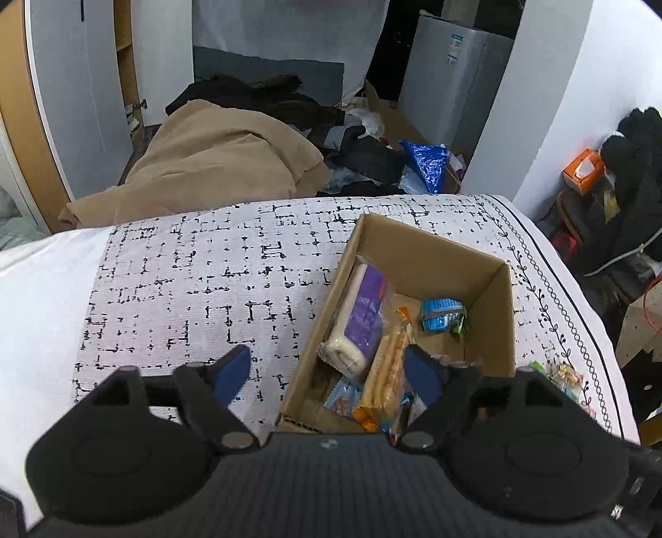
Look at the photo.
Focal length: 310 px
Q: Give me the depth of the small blue packet at pixel (x=442, y=316). (in centimetres) Answer in a sentence.
A: I'd estimate 28.9 centimeters.
Q: Give me the depth of the surface at (x=314, y=230). (in centimetres) Answer in a sentence.
A: I'd estimate 38.4 centimeters.
Q: Give me the depth of the cloth-covered desk at pixel (x=186, y=289). (in centimetres) Answer in a sentence.
A: I'd estimate 30.6 centimeters.
Q: Give me the depth of the cardboard box at pixel (x=435, y=244). (in centimetres) Answer in a sentence.
A: I'd estimate 27.3 centimeters.
Q: Give me the depth of the surface at (x=272, y=286). (in centimetres) Answer in a sentence.
A: I'd estimate 32.2 centimeters.
Q: Give me the depth of the surface at (x=265, y=406). (in centimetres) Answer in a sentence.
A: I'd estimate 24.4 centimeters.
Q: Of the surface at (x=471, y=173) and the surface at (x=432, y=121), which is a longer way from the camera? Answer in a sentence.
A: My answer is the surface at (x=432, y=121).
Q: Please tell me the depth of the surface at (x=406, y=264) as seen from the camera. (in centimetres) Tell me briefly.
A: Around 30.2 centimeters.
